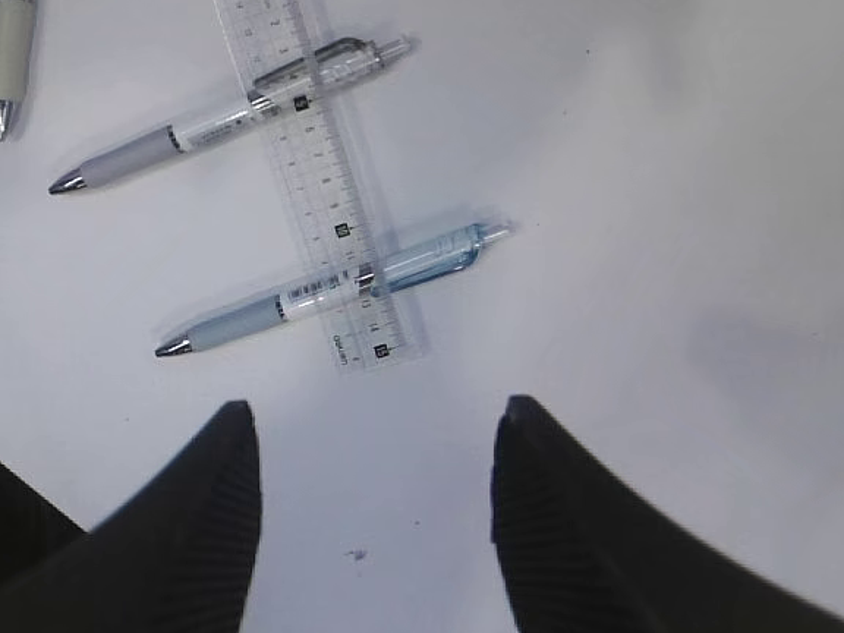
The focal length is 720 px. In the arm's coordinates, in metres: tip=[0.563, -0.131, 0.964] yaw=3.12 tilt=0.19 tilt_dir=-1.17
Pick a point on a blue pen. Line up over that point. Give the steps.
Blue pen: pixel (444, 255)
Where the gripper would land: (397, 226)
Gap right in the image ≈ 0.018 m
Gap up in the image ≈ -0.010 m
Image right, in the arm's axes = (cos(yaw), sin(yaw)) = (cos(3.12), sin(3.12)) = (-1.000, 0.022)
Image up, in the arm's axes = (-sin(yaw), cos(yaw)) = (-0.022, -1.000)
Move = gap right × image right + gap up × image up = 0.018 × (-1.000, 0.022) + (-0.010) × (-0.022, -1.000) = (-0.018, 0.010) m
Target = tip + move = (0.563, -0.131) + (-0.018, 0.010) = (0.545, -0.121) m
Length of the move = √((-0.018)² + 0.010²) = 0.021 m
Already lined up (within 0.02 m)? 0.021 ≥ 0.02, so no
